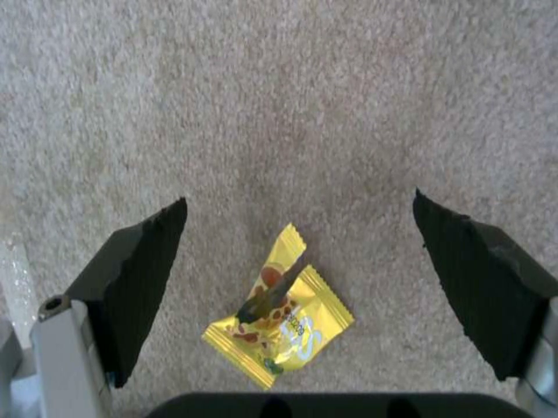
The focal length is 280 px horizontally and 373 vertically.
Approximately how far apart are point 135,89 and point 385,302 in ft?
0.580

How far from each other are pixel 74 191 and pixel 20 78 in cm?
6.5

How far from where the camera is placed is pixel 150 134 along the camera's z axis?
0.176m

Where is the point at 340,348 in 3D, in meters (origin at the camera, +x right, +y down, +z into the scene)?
(0.037, 0.067, 0.180)

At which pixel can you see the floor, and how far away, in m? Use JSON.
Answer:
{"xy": [303, 104], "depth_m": 0.147}

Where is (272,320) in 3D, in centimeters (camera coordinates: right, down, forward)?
(-0.6, 4.8, 16.0)

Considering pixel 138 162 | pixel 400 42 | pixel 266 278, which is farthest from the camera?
pixel 138 162

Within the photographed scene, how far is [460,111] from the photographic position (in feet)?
0.426

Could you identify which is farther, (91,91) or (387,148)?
(91,91)

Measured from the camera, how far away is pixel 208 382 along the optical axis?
220 millimetres

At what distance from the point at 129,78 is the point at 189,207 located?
0.223 ft

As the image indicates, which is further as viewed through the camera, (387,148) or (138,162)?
(138,162)

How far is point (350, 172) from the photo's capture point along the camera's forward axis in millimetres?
150

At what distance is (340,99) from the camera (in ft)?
0.465

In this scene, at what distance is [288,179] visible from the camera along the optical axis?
16.0 cm

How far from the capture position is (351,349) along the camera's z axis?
0.584 ft

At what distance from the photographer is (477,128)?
130 millimetres

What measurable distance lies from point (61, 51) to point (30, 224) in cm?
11.6
